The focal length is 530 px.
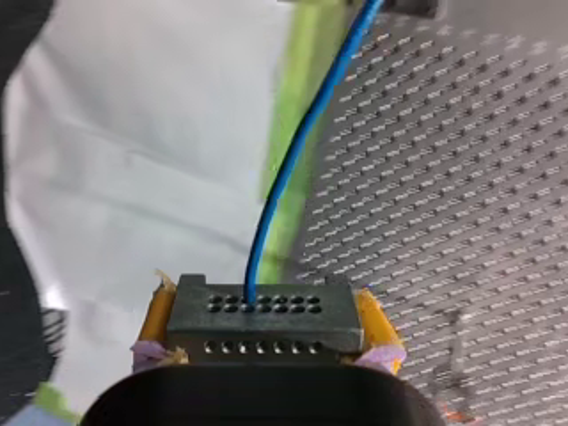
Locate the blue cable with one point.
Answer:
(293, 148)

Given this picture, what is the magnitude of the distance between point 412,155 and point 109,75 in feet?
1.18

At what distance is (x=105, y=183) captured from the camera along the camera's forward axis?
0.67 meters

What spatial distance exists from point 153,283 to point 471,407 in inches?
16.05

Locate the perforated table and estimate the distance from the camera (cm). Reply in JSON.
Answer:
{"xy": [501, 178], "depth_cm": 51.0}

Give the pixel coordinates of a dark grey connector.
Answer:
[265, 318]

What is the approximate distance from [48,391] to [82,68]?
51.4 cm

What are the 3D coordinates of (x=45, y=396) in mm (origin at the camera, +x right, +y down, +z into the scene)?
(-383, 295, 837)

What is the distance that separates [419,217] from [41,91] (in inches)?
19.00

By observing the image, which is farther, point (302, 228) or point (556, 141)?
point (302, 228)

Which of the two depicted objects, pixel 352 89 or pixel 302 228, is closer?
pixel 352 89

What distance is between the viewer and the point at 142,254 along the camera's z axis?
27.08 inches

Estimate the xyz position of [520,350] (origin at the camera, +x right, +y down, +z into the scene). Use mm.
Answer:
(238, 139, 550)

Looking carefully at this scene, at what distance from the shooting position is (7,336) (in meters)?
0.76

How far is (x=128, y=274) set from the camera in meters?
0.71

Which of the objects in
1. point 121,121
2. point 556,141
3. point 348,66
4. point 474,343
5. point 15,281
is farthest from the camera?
point 15,281

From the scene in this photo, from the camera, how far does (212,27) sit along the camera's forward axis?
0.56m

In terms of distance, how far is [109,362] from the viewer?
0.77 meters

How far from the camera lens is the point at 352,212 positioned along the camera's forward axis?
56.6 cm

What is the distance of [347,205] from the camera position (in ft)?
1.86
